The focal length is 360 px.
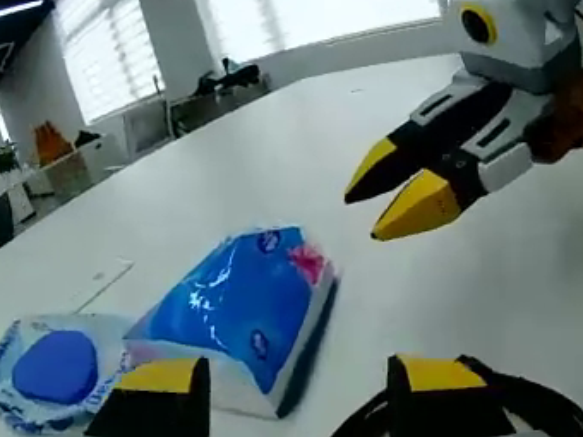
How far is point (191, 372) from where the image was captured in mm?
100

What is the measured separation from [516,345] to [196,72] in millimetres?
3209

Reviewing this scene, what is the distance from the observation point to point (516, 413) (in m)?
0.14

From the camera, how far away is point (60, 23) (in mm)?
3684

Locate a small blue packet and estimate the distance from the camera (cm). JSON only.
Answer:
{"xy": [48, 367], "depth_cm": 24.6}

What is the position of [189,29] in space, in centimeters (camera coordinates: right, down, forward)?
(-89.8, -159.5, 272.5)

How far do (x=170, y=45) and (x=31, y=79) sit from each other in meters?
3.57

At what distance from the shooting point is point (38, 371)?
0.801ft

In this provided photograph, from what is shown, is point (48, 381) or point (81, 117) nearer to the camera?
point (48, 381)

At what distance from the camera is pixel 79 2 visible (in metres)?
3.34

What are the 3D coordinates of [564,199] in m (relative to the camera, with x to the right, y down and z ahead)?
(0.261, -0.013, 0.275)

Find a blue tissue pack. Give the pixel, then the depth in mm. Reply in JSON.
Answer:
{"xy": [246, 300], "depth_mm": 211}

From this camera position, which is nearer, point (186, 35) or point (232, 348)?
point (232, 348)

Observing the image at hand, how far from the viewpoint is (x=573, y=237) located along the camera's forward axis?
0.23m

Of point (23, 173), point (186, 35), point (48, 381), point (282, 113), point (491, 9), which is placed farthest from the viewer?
point (23, 173)

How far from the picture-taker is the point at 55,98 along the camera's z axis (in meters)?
4.38

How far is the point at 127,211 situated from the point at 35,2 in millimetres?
4820

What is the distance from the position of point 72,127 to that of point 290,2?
3889 millimetres

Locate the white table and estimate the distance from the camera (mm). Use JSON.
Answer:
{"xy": [570, 269], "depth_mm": 205}

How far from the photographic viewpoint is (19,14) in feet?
11.07
